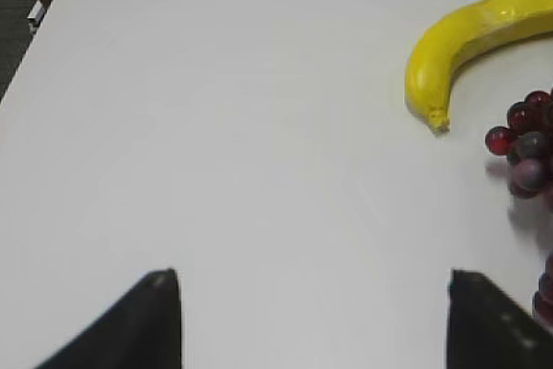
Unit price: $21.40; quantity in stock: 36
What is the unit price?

$21.40

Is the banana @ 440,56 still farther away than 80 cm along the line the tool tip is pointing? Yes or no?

No

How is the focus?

The fruit is fairly clear, while the dark shapes at the bottom are blurry.

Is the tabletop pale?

Yes, it is.

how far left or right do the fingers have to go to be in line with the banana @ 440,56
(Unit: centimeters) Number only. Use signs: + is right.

9.4

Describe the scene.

A pale, mostly empty tabletop is seen from above, with a yellow banana near the upper right and clusters of dark red grapes along the right edge. Two blurry dark shapes, likely the gripper's fingers, show at the bottom.

